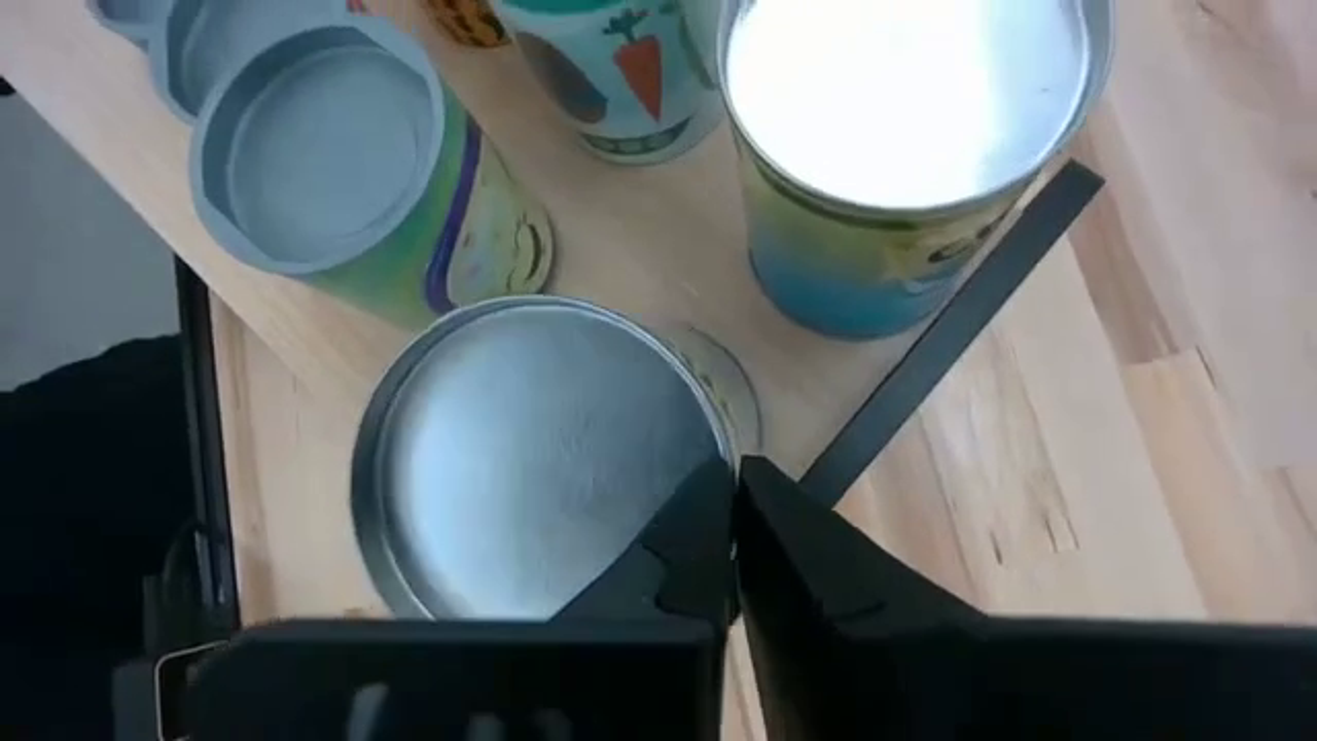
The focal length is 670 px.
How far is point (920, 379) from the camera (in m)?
0.169
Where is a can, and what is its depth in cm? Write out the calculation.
Position in the image: (542, 420)
Opposite edges: (368, 572), (657, 336)
Span in pixels = √((657 − 368)² + (572 − 336)²) = 373 px
Real span ≈ 6.9 cm
Depth = focal length × real span / span in pixels = 670 × 6.9 / 373 = 12.4 cm
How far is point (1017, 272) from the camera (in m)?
0.171
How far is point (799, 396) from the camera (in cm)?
20.5
